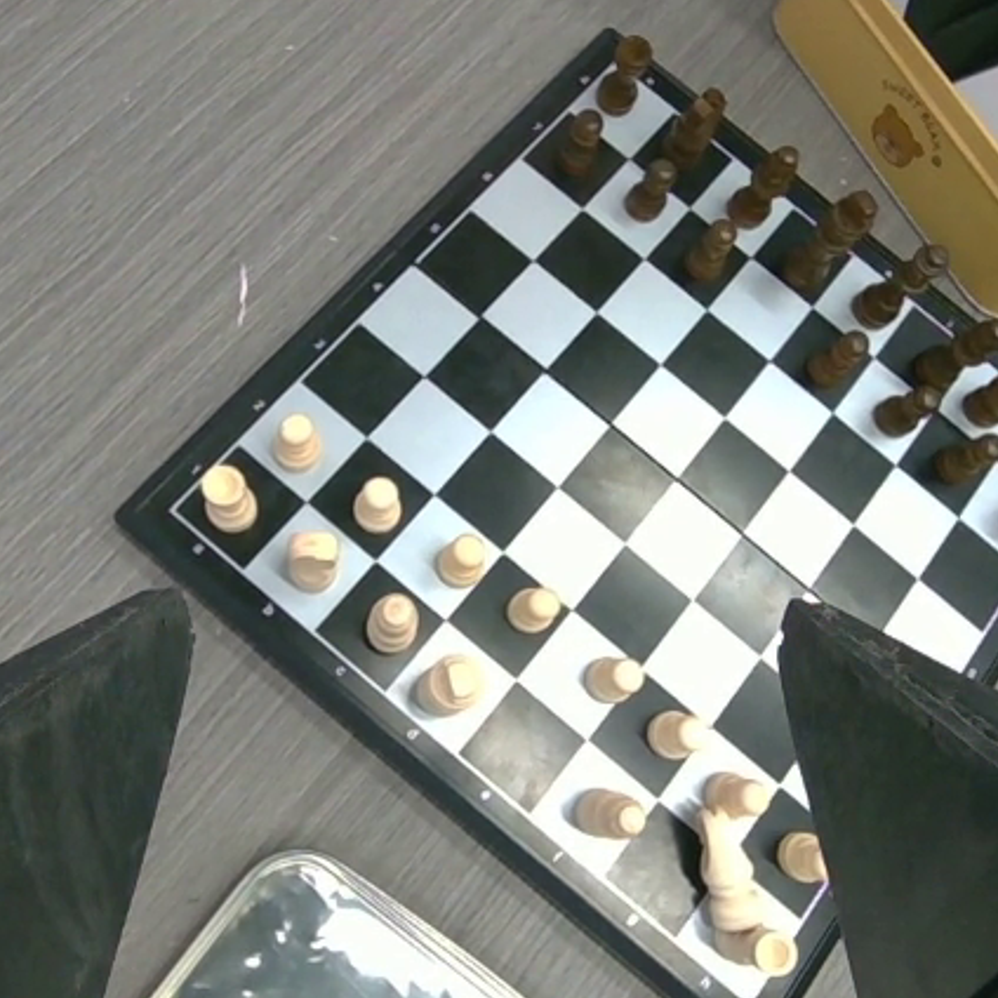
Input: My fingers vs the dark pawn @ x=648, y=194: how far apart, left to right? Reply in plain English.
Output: The arm's lateral step to align the jaws with the dark pawn @ x=648, y=194 is 6.2 centimeters right.
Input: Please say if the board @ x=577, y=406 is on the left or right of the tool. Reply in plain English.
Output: To line up with the board @ x=577, y=406, the gripper must shift right.
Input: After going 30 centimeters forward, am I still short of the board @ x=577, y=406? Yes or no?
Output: no
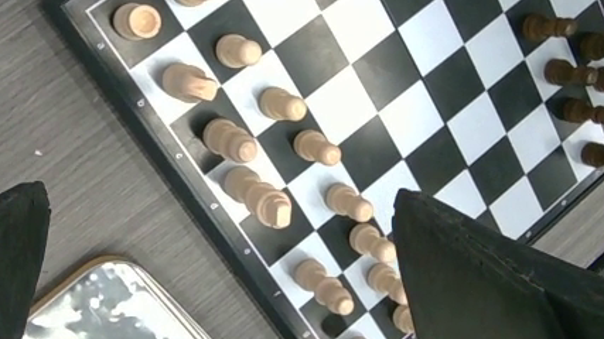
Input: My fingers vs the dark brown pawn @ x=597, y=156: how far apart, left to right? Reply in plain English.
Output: The arm's lateral step to align the jaws with the dark brown pawn @ x=597, y=156 is 23.1 centimeters right.
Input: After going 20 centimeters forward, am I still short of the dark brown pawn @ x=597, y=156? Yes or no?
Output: no
